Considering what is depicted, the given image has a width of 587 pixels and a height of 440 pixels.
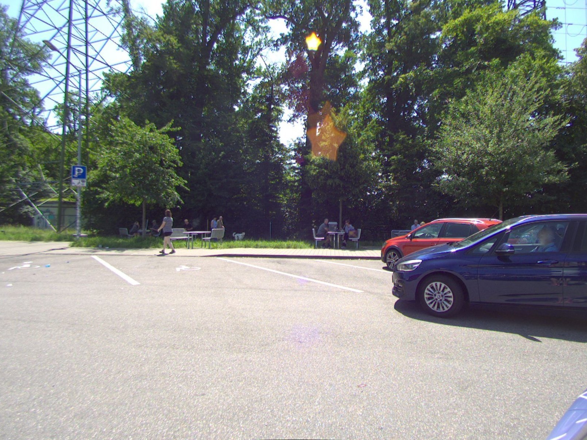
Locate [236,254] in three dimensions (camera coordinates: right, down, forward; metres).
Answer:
(-2.07, 1.19, 13.27)

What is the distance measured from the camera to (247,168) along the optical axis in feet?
97.1

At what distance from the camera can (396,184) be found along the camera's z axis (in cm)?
2418

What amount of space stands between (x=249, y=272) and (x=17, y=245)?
1363 centimetres

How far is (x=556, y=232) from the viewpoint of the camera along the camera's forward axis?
17.5ft

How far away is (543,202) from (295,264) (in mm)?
16298

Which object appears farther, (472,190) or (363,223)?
(363,223)

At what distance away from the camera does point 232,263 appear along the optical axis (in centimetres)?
1147

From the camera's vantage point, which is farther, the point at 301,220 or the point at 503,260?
the point at 301,220

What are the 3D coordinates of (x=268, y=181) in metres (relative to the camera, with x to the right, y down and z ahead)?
(-1.92, -2.80, 27.57)

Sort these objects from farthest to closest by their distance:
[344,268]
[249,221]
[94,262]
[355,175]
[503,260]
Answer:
1. [249,221]
2. [355,175]
3. [94,262]
4. [344,268]
5. [503,260]

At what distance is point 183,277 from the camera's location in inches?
347

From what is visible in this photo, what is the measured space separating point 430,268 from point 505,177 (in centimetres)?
1494

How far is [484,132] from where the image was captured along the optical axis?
16.9 meters

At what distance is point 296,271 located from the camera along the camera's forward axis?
32.5ft

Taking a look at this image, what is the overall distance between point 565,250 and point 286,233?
26.0m

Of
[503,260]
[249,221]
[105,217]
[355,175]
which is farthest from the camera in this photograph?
[105,217]

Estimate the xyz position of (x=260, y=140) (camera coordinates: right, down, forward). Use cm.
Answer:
(-236, -547, 2590)

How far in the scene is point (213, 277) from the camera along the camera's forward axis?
28.9 feet

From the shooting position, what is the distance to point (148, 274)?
9.26m

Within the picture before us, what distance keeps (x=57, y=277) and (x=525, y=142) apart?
58.0ft

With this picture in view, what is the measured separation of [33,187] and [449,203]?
137ft

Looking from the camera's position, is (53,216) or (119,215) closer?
(119,215)
